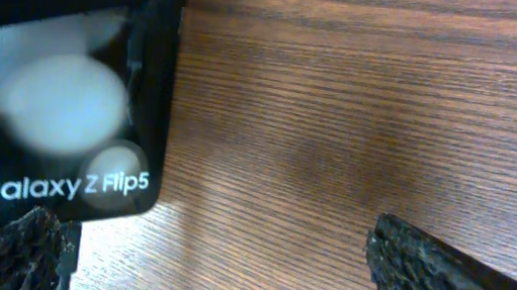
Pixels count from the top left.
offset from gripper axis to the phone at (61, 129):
0.055 meters left; 0.016 meters up.
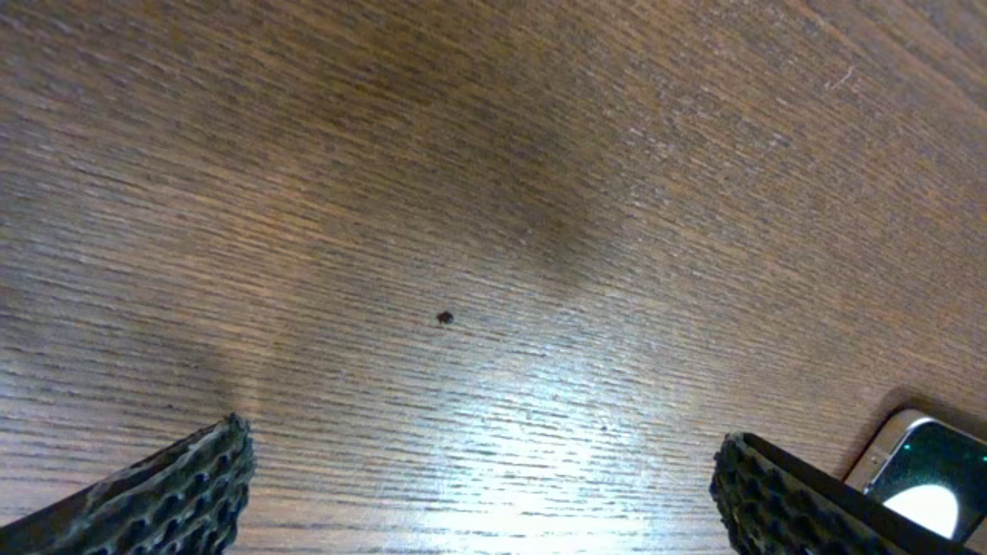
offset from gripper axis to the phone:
0.145 meters right; 0.060 meters down.
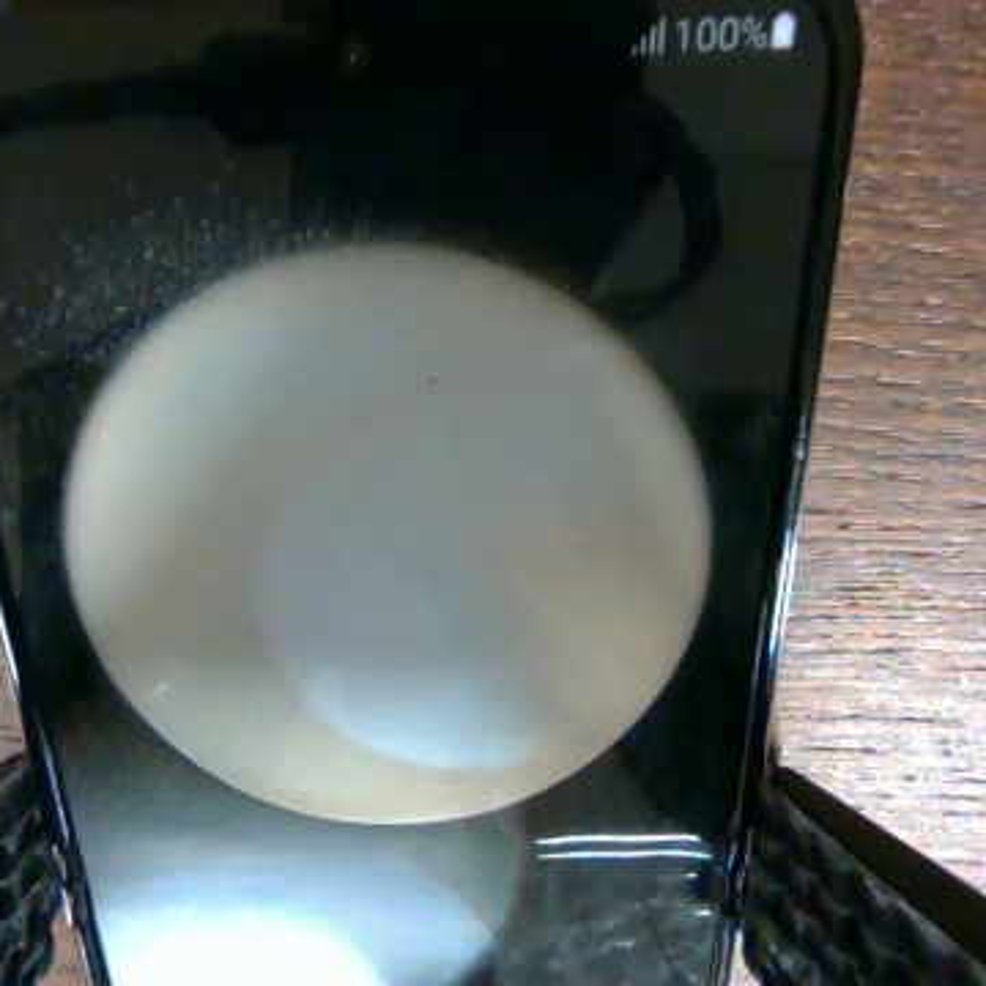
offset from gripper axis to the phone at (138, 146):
0.022 meters left; 0.066 meters up.
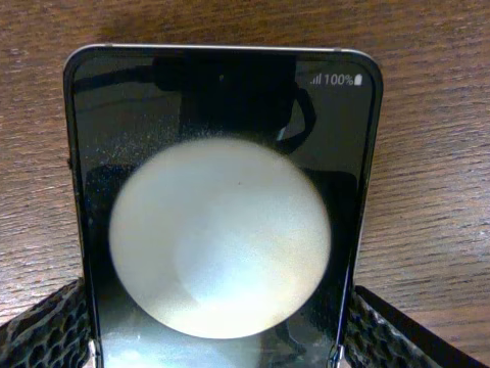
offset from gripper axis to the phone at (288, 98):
0.016 meters right; 0.056 meters up.
